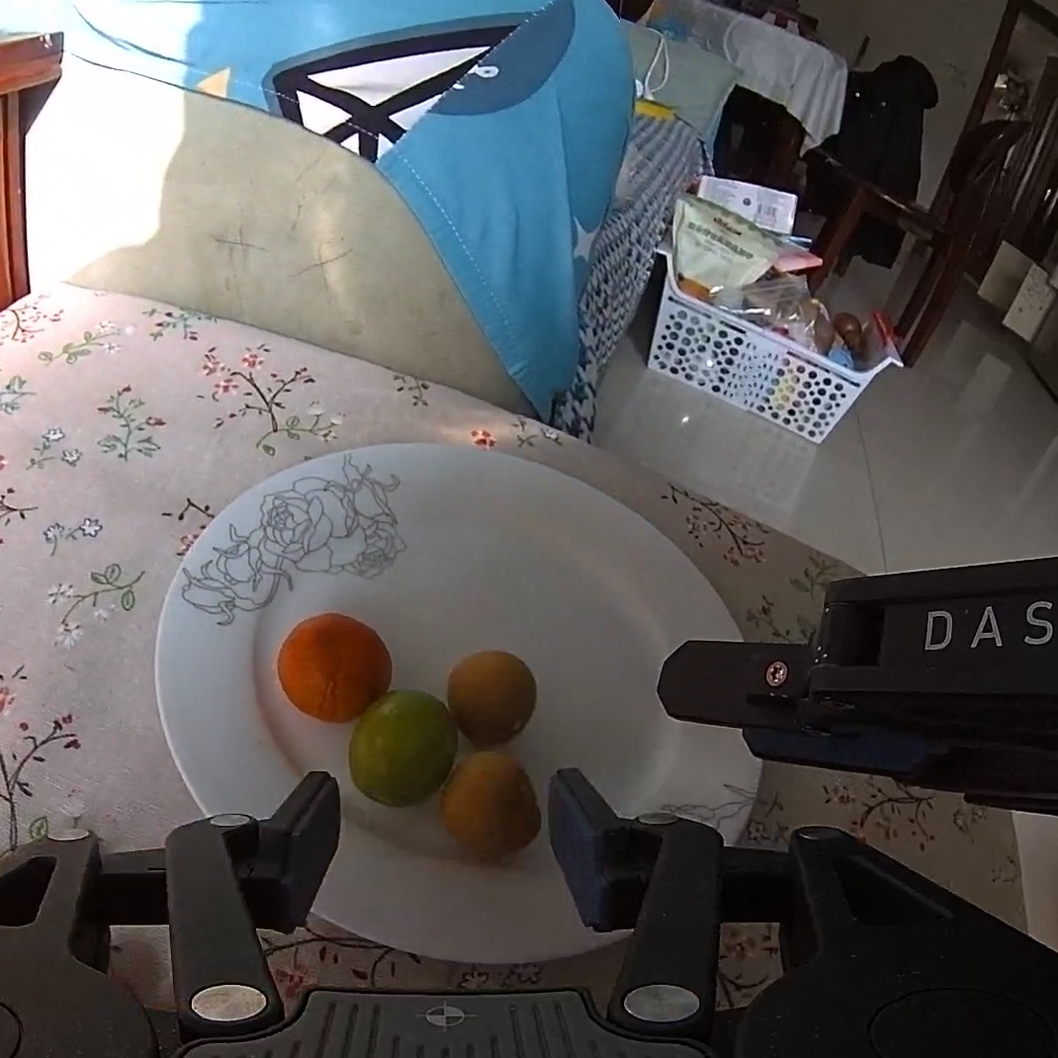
Would a gripper entering from the right border of the photo reach the blue cushion at (348, 76) sooner than one entering from the left border? No.
Say someone nudges the white basket at (763, 373) straight away from the middle of the picture. Would it slide right or left? Right.
